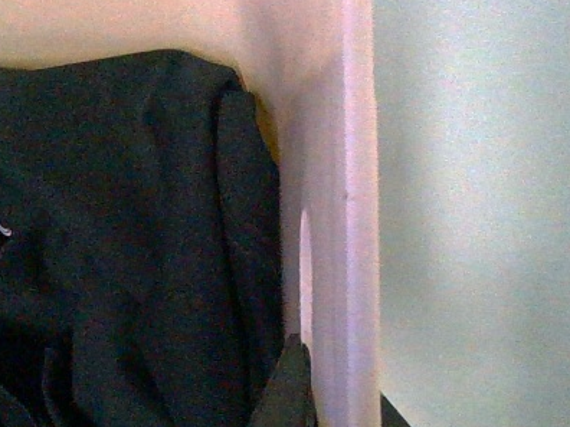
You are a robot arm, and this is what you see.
dist the garment @ column 49, row 301 to the spot at pixel column 184, row 49 (cm): 10.5
the spot at pixel column 184, row 49 distance from lens (cm): 20.2
the garment @ column 49, row 301-the spot at pixel column 360, row 411 closer to camera: spot at pixel column 360, row 411
measured depth of the spot at pixel column 213, row 314 (cm): 17.7
depth to the spot at pixel column 485, row 220 (cm): 28.7
camera-to-spot at pixel column 104, row 258 distance (cm): 19.2
the spot at pixel column 179, row 141 z-depth (cm): 19.2
depth reading for the spot at pixel column 180, row 285 (cm): 18.1
